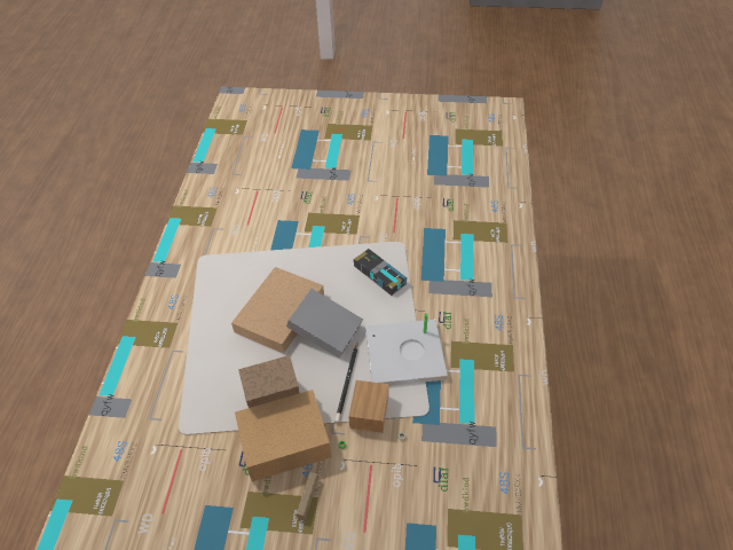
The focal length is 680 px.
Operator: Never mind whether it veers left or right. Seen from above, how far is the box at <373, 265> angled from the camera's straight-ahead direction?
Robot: Around 42°
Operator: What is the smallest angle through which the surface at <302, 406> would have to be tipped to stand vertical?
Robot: Around 90°
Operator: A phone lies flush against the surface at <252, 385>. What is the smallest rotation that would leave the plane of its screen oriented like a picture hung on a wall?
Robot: Around 77°
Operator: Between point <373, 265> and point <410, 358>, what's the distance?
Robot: Around 7 inches
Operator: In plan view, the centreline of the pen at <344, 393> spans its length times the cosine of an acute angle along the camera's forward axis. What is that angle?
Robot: Around 13°
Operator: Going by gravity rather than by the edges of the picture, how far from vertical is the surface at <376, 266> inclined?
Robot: Around 89°
